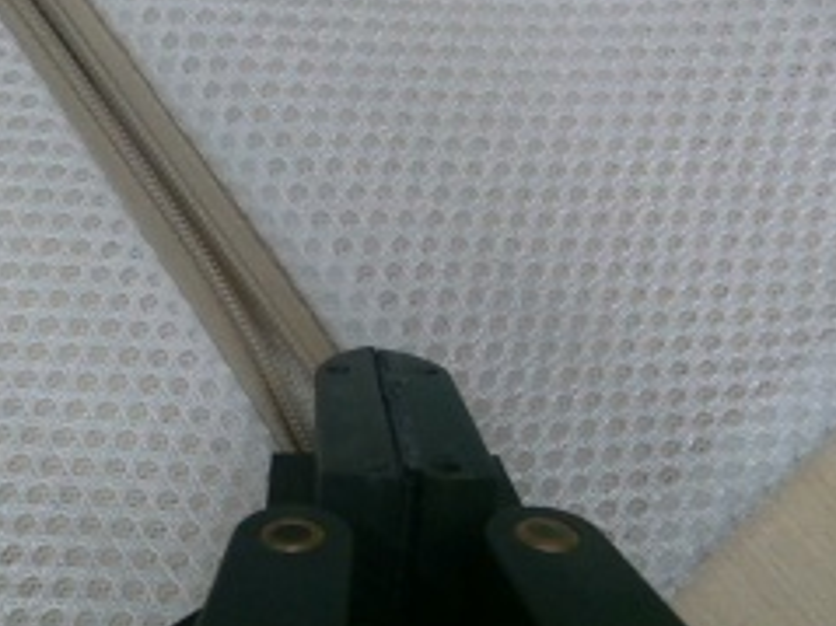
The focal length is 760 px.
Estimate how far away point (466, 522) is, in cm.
7.7
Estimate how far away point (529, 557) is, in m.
0.07
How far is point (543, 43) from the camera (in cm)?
14.1
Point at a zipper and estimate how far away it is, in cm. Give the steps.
Pixel: (148, 176)
Edge pixels: (125, 204), (201, 154)
Apparent size = √((201 − 125)² + (204 − 154)²) = 91 px
Physical size ≈ 1.6 cm
Depth = focal length × physical size / apparent size = 760 × 1.6 / 91 = 13.4 cm
